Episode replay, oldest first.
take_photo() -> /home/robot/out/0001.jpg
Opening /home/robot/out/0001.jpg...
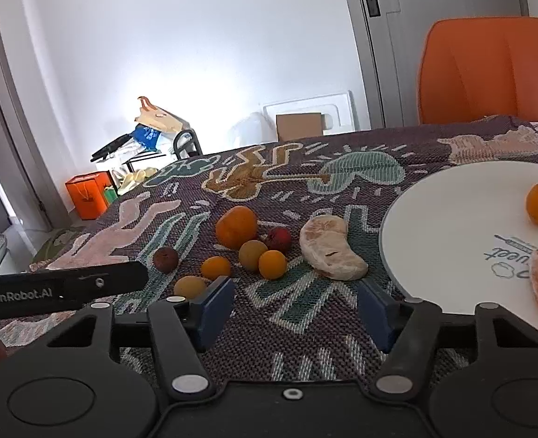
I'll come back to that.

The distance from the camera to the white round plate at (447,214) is 26.2 centimetres.
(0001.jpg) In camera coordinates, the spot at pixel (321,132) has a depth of 170.0 centimetres.
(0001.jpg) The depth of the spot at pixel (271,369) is 21.1 centimetres.
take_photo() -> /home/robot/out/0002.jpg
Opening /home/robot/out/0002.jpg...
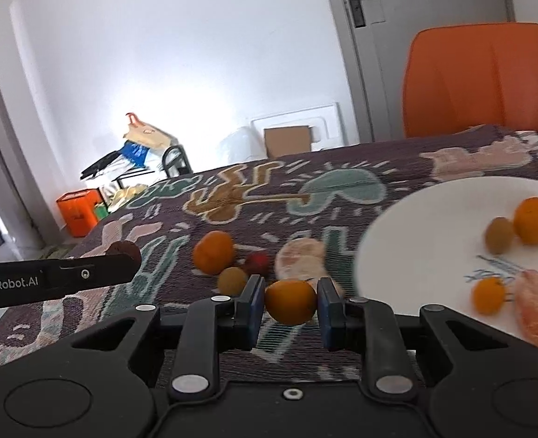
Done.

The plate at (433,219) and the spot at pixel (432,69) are 50.2 centimetres apart.
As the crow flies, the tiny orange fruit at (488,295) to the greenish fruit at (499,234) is 6.2 centimetres.
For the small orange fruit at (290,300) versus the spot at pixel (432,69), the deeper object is the spot at pixel (432,69).
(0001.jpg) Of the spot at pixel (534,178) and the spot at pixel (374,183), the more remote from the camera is the spot at pixel (374,183).
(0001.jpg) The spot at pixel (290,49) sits 157.2 centimetres from the camera.
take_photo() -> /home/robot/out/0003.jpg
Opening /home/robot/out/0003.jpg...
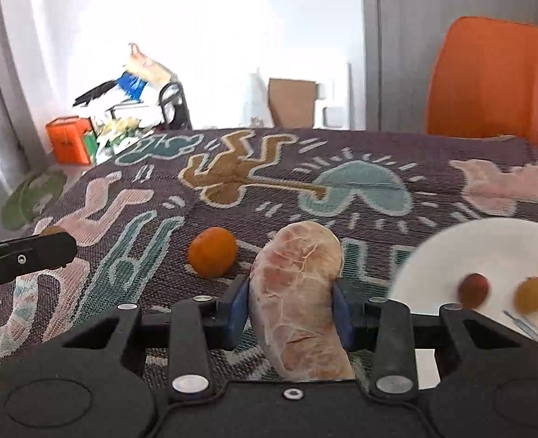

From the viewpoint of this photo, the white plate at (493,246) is 22.9 centimetres away.
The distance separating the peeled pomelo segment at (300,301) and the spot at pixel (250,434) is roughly 6.8 centimetres.
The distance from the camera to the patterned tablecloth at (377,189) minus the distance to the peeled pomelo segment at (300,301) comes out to 23.4 centimetres.
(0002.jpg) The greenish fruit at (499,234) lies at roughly 22.1 centimetres from the camera.
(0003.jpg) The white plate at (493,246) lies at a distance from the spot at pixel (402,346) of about 21.5 centimetres.
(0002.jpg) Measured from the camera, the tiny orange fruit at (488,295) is 18.5 centimetres away.
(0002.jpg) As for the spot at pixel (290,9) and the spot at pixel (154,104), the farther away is the spot at pixel (154,104).
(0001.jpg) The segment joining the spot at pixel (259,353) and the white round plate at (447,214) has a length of 18.6 centimetres.
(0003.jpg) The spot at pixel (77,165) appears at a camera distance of 222.4 centimetres.
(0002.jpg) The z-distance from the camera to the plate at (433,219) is 26.6 centimetres.
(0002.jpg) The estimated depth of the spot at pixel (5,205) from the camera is 248.2 centimetres.
